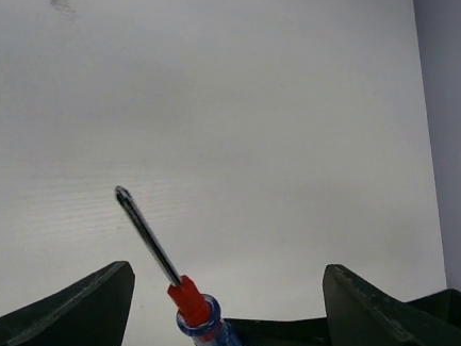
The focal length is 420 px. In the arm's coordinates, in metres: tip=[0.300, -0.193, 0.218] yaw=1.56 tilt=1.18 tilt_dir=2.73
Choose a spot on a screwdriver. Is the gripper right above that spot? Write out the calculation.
Screwdriver: pixel (190, 297)
Where the gripper would land: (44, 274)
Error right in the picture ≈ 0.005 m
Error up in the picture ≈ -0.011 m
Picture right, in the arm's axes = (cos(yaw), sin(yaw)) = (cos(1.56), sin(1.56)) = (0.011, 1.000)
Picture up, in the arm's axes = (-sin(yaw), cos(yaw)) = (-1.000, 0.011)
Move = error right × picture right + error up × picture up = 0.005 × (0.011, 1.000) + (-0.011) × (-1.000, 0.011) = (0.011, 0.005) m
New position = tip + move = (0.300, -0.193) + (0.011, 0.005) = (0.311, -0.188) m
Length of the move = √(0.011² + 0.005²) = 0.012 m
Lined up (within 0.02 m)? 0.012 < 0.02, so yes
